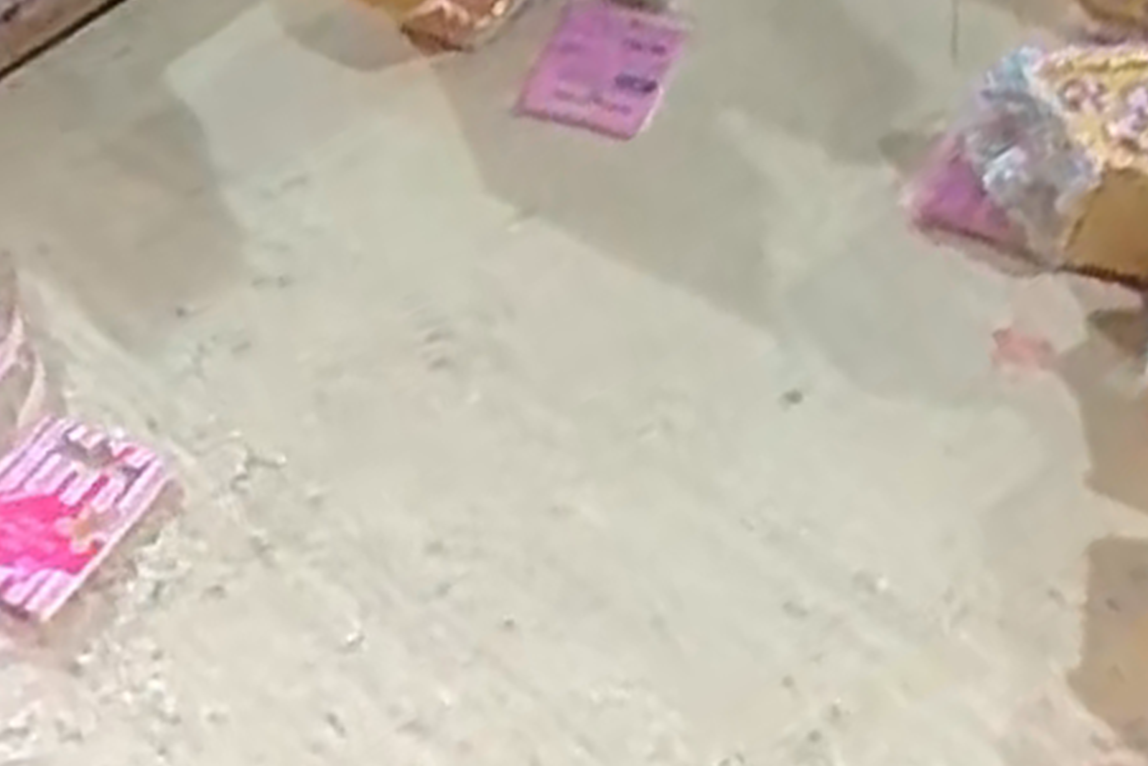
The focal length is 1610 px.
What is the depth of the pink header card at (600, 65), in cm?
57.4
